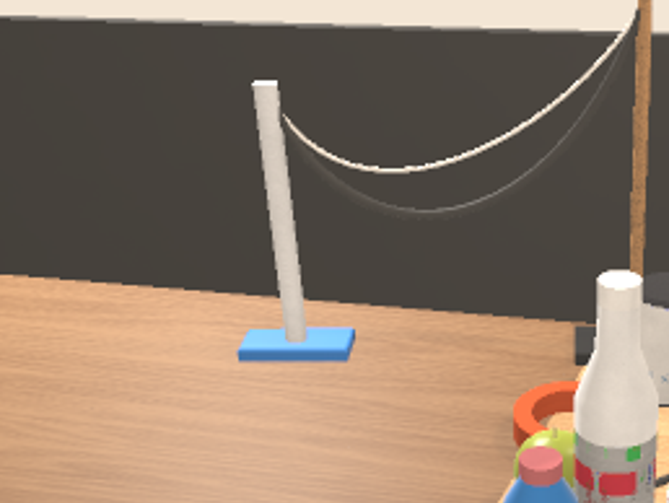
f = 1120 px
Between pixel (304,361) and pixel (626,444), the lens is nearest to pixel (626,444).
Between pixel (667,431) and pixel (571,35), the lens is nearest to pixel (667,431).
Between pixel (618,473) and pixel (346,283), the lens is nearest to pixel (618,473).
